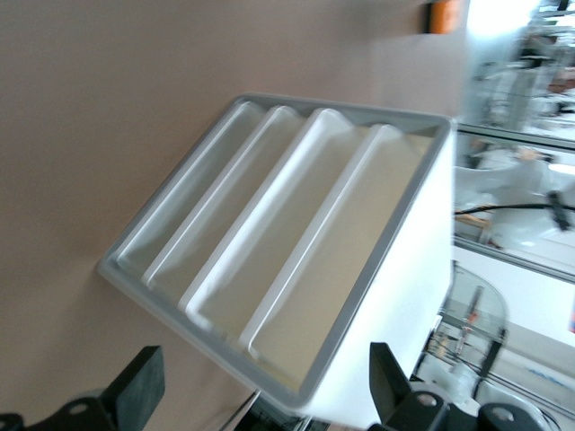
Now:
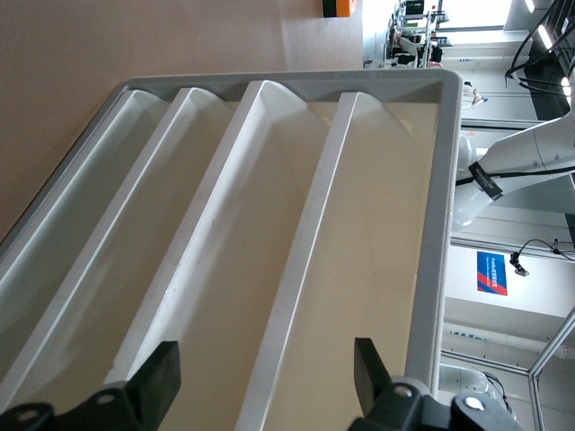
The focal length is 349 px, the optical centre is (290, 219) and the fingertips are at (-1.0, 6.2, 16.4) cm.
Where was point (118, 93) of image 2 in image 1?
[232, 104]
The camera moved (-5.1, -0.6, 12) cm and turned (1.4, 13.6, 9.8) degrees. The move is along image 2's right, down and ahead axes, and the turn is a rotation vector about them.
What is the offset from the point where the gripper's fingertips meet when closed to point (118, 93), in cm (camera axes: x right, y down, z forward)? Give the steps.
Same point in image 1: (232, 104)
Lens distortion: small
With the camera's turn undone = (232, 104) rotated by (-1.4, -13.6, -9.8) degrees = (123, 124)
Shift in y = 124 - 93 = 31 px
Pixels from centre = 124 - 219 = -95 px
Depth = (focal length * move down - pixels from centre * move ahead) / shift = (349 * (-0.6) - (-95) * 12) / 31 = (-209.4 - (-1140)) / 31 = 930.6 / 31 = 30.0 cm
Right of the camera ~ -15.0 cm
Down from the camera ~ -10.9 cm
Offset = (right, down, depth) - fingertips = (-15.0, -10.9, 30.0) - (-1.0, 6.2, 16.4) = (-14.0, -17.1, 13.6) cm
Between the fingers? no
